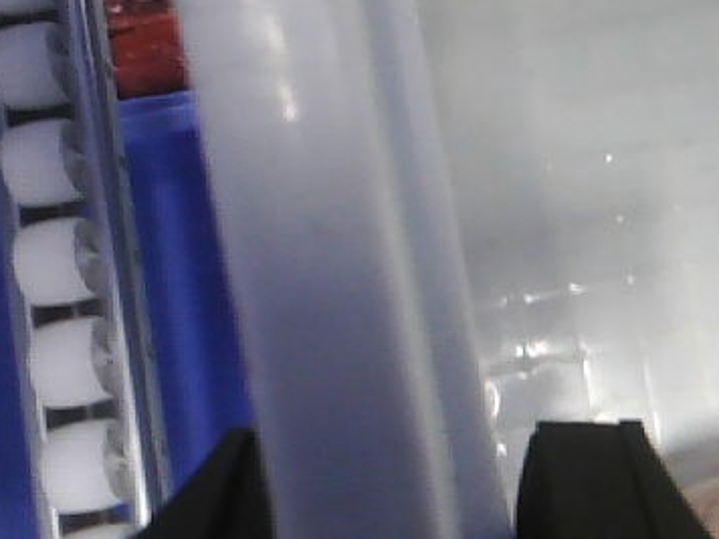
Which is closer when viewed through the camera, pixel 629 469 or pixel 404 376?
pixel 404 376

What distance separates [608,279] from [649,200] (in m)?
0.027

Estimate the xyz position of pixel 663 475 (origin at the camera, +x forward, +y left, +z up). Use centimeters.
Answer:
(9.7, -3.0, -2.0)

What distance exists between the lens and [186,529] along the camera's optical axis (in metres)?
0.091

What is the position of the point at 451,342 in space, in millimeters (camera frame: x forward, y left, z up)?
(87, -8, -6)

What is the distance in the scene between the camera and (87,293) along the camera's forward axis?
360mm

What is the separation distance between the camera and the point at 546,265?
29.4cm

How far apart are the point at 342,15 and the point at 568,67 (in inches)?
9.38

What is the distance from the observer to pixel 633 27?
293 millimetres

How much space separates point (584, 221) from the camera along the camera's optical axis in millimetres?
294

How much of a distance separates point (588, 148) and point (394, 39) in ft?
0.755

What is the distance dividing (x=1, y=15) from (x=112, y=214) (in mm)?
85

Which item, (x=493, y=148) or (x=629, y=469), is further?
(x=493, y=148)

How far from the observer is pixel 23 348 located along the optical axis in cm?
35.6

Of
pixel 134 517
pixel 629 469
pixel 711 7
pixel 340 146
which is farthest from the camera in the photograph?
pixel 134 517

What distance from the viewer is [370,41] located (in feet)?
0.234

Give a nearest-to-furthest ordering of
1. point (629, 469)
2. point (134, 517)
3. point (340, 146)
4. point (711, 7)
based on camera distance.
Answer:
point (340, 146)
point (629, 469)
point (711, 7)
point (134, 517)

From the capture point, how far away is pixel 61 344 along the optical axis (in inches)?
14.02

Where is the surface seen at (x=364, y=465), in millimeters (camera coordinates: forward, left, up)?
(72, 0, -14)

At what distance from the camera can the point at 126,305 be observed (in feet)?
1.204

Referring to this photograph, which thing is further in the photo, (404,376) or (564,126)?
(564,126)

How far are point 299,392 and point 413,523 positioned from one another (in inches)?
0.49

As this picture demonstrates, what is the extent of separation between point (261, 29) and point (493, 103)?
0.770ft
